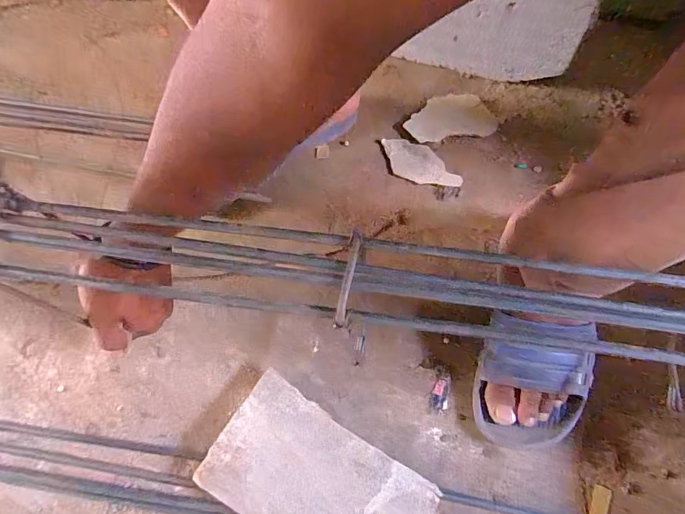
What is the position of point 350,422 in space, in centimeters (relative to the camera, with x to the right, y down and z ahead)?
(0.9, 16.5, 39.2)

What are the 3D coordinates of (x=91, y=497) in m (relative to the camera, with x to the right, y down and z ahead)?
(-0.233, 0.227, 0.387)

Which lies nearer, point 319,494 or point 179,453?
point 319,494

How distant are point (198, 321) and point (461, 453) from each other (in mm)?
311

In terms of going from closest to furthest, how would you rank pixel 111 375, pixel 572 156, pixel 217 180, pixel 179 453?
pixel 217 180 → pixel 179 453 → pixel 111 375 → pixel 572 156

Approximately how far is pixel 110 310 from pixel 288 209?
0.751 ft

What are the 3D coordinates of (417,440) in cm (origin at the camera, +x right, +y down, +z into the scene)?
(7.5, 18.2, 38.2)

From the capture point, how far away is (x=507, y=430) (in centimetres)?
36.9

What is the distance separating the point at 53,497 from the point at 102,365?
4.93 inches

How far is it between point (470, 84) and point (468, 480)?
20.66 inches

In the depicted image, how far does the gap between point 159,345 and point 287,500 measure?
215mm

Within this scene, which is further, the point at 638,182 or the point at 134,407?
the point at 134,407

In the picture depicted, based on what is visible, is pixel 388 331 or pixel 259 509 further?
pixel 388 331

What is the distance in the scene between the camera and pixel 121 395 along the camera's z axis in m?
0.43

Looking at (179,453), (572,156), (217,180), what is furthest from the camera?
(572,156)

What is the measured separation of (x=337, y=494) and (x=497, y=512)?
153mm

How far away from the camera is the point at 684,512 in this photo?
335 mm

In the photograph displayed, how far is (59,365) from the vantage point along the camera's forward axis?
45.1cm

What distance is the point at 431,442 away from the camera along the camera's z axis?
1.253 feet

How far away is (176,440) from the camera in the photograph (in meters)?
0.41

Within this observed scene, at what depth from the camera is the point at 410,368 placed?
0.41 meters

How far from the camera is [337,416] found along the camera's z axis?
0.40m

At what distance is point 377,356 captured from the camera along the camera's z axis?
420 millimetres
